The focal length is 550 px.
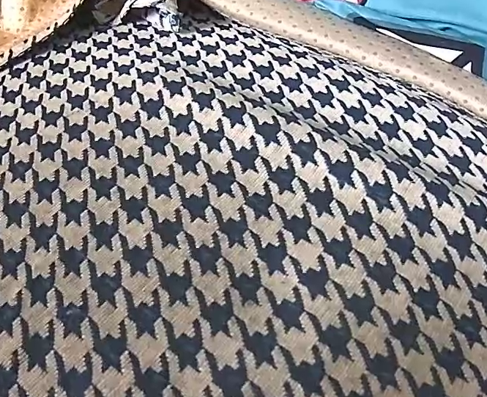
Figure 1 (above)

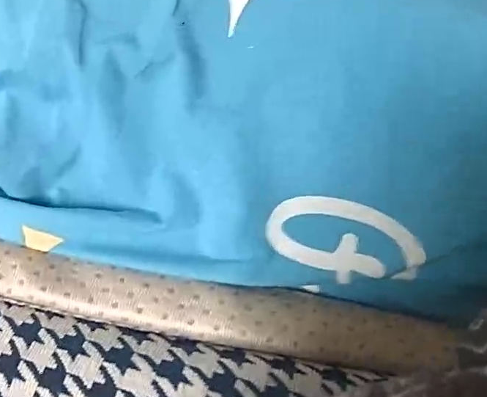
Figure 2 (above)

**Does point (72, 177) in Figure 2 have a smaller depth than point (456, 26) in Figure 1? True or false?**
true

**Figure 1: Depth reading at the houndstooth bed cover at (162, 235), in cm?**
26.6

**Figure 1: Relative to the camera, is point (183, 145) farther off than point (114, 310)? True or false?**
true

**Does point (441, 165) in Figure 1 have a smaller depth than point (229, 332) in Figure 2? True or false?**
false

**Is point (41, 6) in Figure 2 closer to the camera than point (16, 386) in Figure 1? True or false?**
false

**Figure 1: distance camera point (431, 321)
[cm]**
23.4

